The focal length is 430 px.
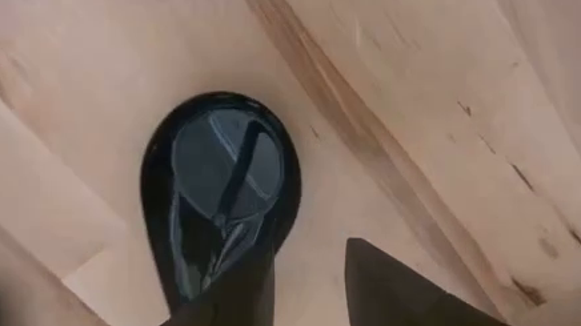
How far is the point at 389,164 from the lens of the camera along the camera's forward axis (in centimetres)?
14.1

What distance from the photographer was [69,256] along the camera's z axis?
17.2cm

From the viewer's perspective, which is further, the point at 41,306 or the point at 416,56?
the point at 41,306

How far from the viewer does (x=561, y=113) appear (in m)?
0.13

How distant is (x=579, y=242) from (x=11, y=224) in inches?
8.31

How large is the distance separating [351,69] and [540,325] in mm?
121

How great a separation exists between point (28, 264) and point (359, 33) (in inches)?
6.39

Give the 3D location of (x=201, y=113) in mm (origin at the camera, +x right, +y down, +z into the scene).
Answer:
(-28, -15, 134)

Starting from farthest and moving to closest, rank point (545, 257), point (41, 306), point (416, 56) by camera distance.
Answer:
point (41, 306) > point (545, 257) > point (416, 56)

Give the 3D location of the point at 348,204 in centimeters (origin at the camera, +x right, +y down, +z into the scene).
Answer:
(2.0, 1.4, 14.8)

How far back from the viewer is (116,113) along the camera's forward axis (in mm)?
142

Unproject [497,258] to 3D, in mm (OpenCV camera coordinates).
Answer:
(72, 34, 152)

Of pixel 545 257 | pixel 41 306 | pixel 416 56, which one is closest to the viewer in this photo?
pixel 416 56

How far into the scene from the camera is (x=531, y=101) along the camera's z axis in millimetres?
129

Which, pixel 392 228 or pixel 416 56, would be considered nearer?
pixel 416 56

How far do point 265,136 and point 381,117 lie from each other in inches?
1.42

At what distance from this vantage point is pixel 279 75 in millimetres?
132

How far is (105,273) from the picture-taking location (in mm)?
173

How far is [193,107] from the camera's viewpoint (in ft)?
0.44

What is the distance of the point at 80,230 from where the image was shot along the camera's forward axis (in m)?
0.17

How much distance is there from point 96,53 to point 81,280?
0.321ft

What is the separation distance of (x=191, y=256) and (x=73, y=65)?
73 mm

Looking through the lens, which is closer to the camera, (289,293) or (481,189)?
(481,189)
